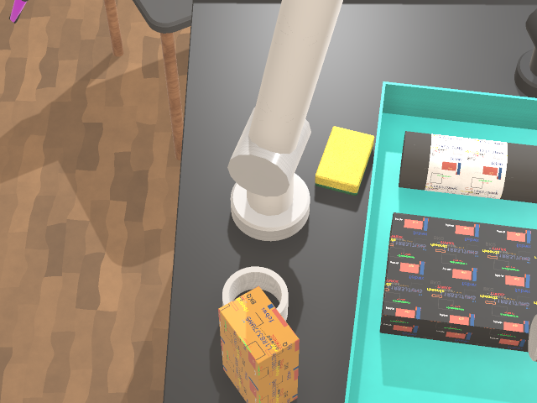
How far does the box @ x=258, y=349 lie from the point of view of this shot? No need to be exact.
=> 137 cm.
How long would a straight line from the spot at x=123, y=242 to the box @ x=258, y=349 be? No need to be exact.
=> 117 cm.
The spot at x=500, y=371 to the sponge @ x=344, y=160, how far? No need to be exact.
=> 41 cm.
